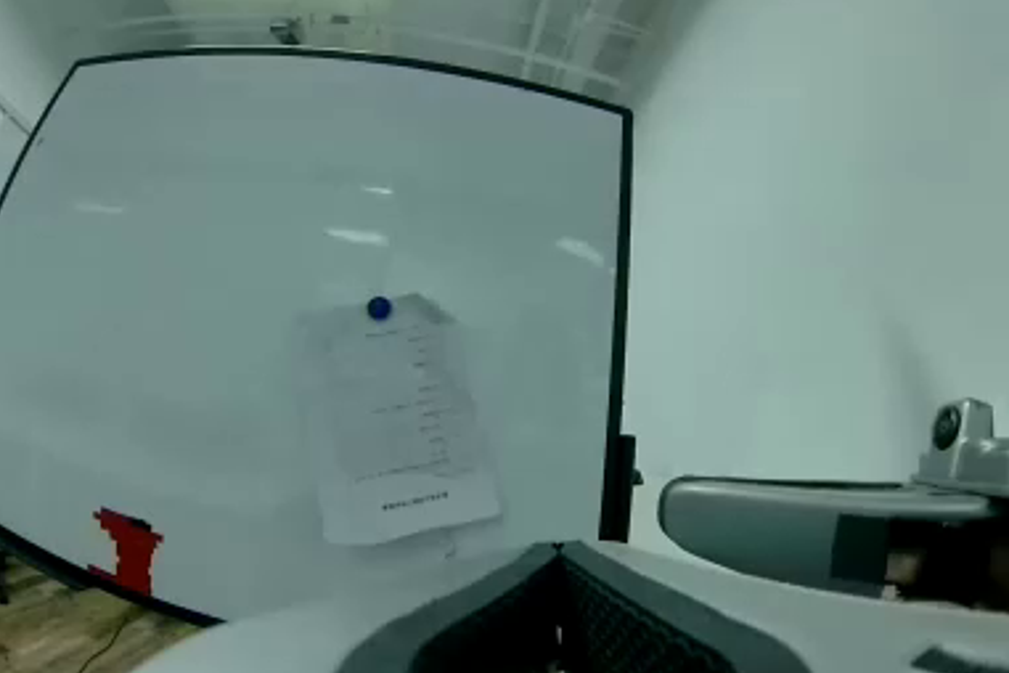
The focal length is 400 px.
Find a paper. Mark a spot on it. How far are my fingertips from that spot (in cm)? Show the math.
Where the fingertips would meet: pixel (575, 534), depth ~ 11.0 cm
Paper: pixel (406, 422), depth ~ 47.1 cm
Forward = object depth - fingertip depth = 47.1 - 11.0 = 36.1 cm
Right of the fingertips ~ -18.2 cm
Down from the fingertips ~ 3.5 cm
Straight-line distance = sqrt(forward**2 + right**2 + down**2) = sqrt(36.1**2 + (-18.2)**2 + 3.5**2) = 40.6 cm
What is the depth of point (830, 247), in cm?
77.5
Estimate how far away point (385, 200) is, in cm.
52.3
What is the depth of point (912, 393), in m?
0.567
